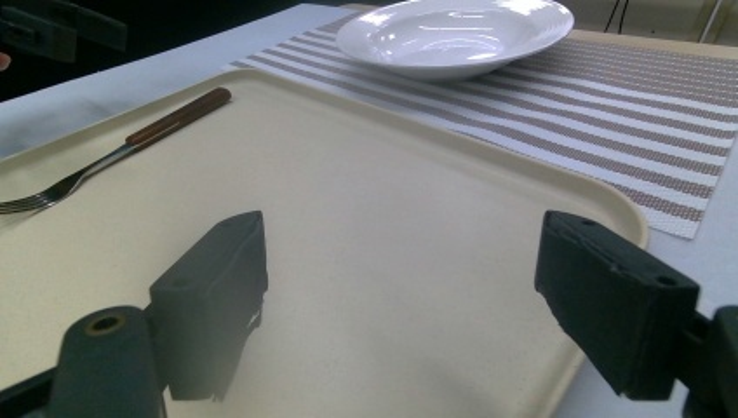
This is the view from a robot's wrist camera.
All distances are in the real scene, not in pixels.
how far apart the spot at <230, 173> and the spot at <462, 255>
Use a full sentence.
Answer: The direct distance between the spot at <230, 173> and the spot at <462, 255> works out to 16.5 centimeters.
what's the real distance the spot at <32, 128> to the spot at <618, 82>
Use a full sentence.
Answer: The vector from the spot at <32, 128> to the spot at <618, 82> has a length of 52.5 centimeters.
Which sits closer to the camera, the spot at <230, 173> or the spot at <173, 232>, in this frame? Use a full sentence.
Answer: Comparing the spot at <230, 173> and the spot at <173, 232>, the smaller distance from the camera belongs to the spot at <173, 232>.
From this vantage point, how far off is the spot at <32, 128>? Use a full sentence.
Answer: The spot at <32, 128> appears at a camera distance of 36.1 centimeters.
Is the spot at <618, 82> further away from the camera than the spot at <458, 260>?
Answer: yes
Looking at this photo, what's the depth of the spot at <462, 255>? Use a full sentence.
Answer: The camera sees the spot at <462, 255> at a depth of 18.0 centimeters.
